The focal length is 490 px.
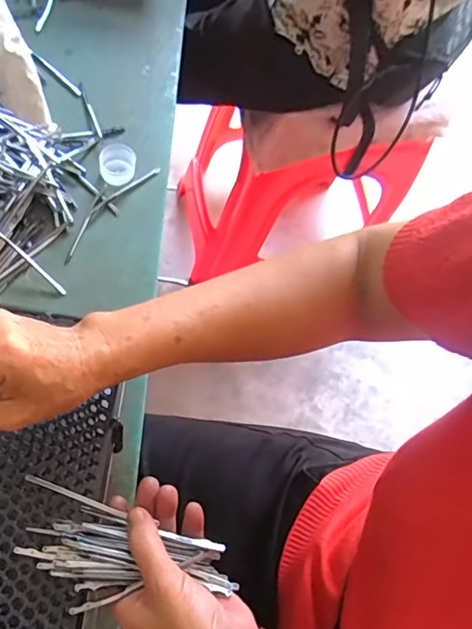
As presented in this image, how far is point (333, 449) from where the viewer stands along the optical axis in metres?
0.537

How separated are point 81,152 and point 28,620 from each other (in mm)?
487

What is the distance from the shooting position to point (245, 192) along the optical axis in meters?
0.971

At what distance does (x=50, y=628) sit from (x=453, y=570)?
0.248 m

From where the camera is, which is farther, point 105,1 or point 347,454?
point 105,1

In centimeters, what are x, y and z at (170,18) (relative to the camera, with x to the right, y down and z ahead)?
(-10.3, -38.0, 72.2)

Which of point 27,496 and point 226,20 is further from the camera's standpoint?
point 226,20

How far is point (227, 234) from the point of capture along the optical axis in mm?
1069

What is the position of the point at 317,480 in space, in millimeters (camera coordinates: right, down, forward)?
(71, 163, 484)

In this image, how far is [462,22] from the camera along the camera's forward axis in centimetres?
86.1

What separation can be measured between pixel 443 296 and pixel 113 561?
0.258m

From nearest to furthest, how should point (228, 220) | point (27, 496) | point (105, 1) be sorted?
point (27, 496) < point (105, 1) < point (228, 220)

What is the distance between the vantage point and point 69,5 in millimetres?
701

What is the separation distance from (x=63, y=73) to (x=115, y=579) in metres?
0.594

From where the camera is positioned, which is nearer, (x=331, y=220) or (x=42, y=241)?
(x=42, y=241)

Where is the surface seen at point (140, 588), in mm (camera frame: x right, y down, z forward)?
(-63, 180, 293)

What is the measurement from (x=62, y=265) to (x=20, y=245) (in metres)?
0.049

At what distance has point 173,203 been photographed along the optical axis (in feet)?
4.399

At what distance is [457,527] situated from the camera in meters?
0.283

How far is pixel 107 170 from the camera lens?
0.568m

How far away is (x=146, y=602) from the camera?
0.285 metres

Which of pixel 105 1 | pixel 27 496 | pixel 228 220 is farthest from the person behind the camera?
pixel 228 220

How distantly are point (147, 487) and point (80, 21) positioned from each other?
63.2 centimetres
